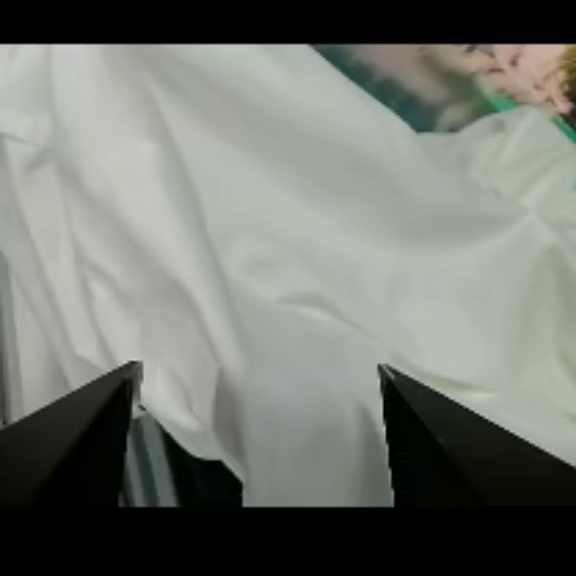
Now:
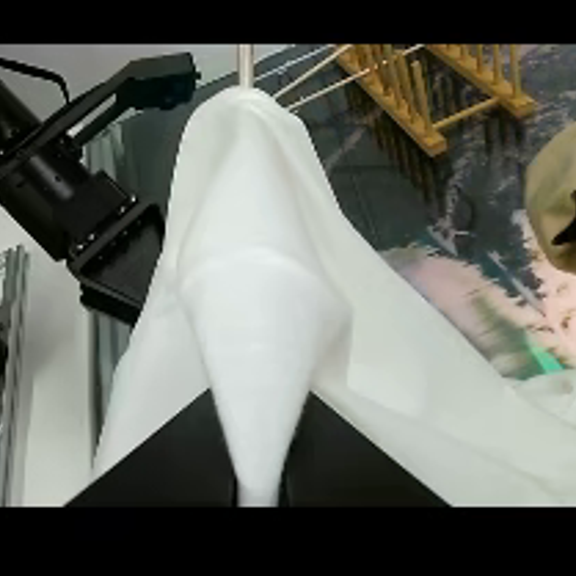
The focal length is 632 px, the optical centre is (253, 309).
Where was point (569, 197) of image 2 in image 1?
out of view
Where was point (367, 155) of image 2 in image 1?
out of view
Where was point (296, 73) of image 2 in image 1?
out of view
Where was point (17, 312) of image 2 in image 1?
out of view
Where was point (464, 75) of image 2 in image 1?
out of view
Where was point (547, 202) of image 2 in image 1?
out of view
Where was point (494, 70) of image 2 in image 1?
out of view
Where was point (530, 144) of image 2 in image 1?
out of view
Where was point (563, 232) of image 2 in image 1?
out of view
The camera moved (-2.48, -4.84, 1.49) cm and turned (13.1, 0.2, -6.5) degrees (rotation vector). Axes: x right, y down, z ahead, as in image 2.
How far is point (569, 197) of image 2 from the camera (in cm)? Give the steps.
In image 1: out of view, so can't triangulate
Depth by eye ≈ 47.8 cm
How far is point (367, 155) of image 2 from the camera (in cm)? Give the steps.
In image 1: out of view, so can't triangulate
Depth by eye ≈ 71.9 cm
